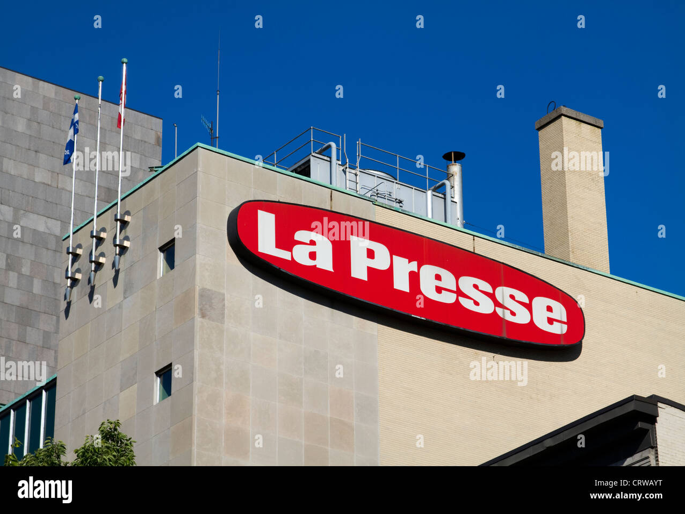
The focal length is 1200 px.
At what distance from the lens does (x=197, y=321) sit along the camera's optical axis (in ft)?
111

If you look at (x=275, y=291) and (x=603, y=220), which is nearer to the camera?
(x=275, y=291)

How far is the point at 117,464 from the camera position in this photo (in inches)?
1123

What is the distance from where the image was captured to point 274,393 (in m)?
34.6

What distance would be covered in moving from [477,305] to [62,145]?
1414 inches

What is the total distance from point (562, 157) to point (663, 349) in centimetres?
856

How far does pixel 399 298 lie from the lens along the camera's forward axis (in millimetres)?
38191

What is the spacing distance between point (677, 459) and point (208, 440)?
12.9 metres

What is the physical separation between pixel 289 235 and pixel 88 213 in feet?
115

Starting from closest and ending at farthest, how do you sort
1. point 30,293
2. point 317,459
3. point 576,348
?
point 317,459
point 576,348
point 30,293

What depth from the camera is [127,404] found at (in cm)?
3555

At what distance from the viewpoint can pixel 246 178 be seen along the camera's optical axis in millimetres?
36650

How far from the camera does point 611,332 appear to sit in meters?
44.3

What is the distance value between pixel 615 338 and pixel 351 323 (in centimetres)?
1221

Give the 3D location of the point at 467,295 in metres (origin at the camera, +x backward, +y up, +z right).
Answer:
(-40.07, -1.30, 4.18)

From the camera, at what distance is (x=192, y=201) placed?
3549cm

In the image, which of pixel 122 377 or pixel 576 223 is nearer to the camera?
pixel 122 377

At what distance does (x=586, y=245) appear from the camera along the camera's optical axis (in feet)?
153

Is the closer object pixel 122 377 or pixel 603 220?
pixel 122 377

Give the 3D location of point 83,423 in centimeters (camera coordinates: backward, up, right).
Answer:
(-3730, -517, -805)

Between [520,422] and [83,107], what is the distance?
40.3 m

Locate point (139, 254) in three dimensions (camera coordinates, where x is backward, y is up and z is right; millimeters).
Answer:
(-36925, 74, -6230)

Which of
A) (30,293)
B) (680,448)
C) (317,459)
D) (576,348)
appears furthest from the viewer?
(30,293)
